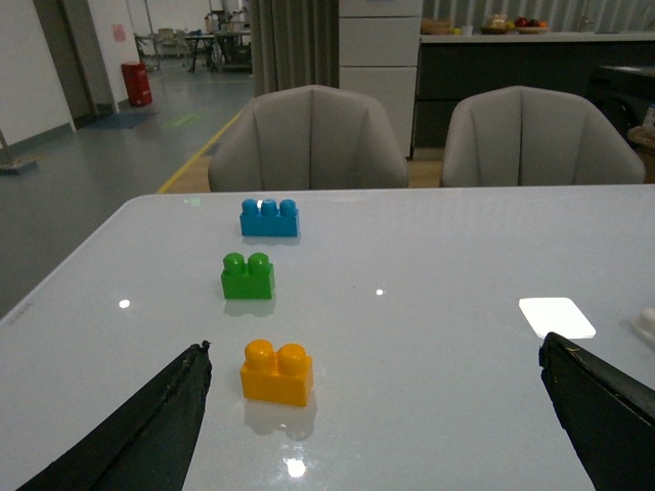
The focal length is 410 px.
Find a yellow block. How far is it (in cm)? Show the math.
Position in the image: (277, 373)
Edge pixels: (242, 368), (312, 377)
Span in the image = √((312 − 242)² + (377 − 368)²) = 71 px
Physical span ≈ 6.7 cm
Depth = focal length × physical span ÷ span in the image = 410 × 6.7 ÷ 71 = 38.7 cm
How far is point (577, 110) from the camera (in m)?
1.008
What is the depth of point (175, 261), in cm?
64.2
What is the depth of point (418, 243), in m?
0.679
